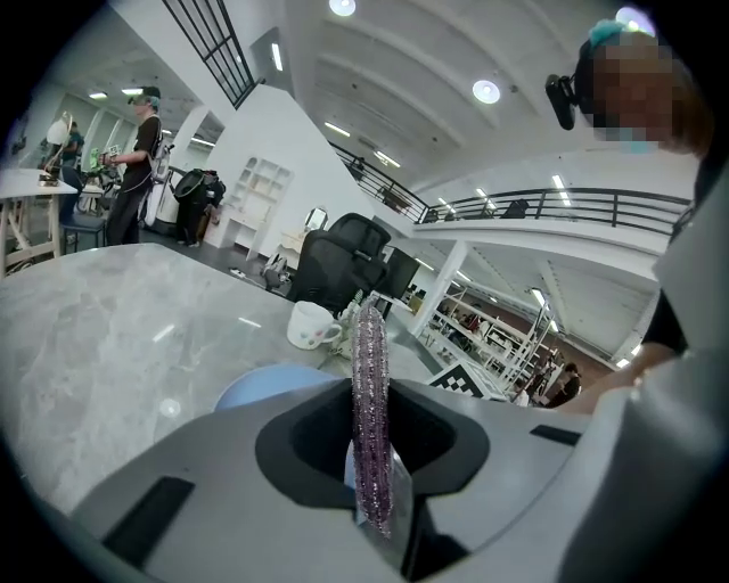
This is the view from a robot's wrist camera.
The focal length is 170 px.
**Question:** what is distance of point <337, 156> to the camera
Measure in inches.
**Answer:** approx. 119.3 inches

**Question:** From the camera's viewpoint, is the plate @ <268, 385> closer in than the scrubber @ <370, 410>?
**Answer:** no

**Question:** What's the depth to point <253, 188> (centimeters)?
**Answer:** approx. 271.4 centimeters

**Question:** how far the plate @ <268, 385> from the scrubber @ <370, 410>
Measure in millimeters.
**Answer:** approx. 242 millimeters

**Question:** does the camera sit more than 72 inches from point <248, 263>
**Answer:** yes

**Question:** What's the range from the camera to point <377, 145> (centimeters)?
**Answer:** approx. 437.6 centimeters

